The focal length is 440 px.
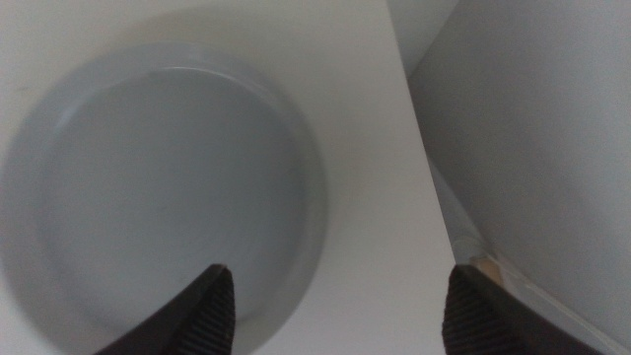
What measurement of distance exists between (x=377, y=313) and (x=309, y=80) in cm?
14.3

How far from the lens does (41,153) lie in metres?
0.272

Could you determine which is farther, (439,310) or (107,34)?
(107,34)

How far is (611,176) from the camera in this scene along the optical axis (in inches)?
13.58

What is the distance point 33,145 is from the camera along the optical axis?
10.76 inches

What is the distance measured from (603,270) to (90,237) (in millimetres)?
422

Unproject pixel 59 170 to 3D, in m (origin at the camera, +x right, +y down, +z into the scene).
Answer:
(-0.151, -0.006, 0.271)

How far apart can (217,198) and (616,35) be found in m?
0.277

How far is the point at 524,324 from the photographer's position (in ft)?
0.277

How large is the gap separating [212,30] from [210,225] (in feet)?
0.394

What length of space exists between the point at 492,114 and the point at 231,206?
13.96 inches

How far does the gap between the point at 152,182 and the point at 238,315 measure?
94 mm

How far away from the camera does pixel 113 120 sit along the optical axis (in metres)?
0.273

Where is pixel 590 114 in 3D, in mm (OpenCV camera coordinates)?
(215, -50, 342)

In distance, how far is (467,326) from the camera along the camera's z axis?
3.99 inches

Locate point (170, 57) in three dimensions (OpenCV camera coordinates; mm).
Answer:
(-86, -75, 276)

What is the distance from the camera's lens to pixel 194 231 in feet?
0.868

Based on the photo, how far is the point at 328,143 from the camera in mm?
267

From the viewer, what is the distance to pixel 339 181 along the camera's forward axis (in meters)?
0.264
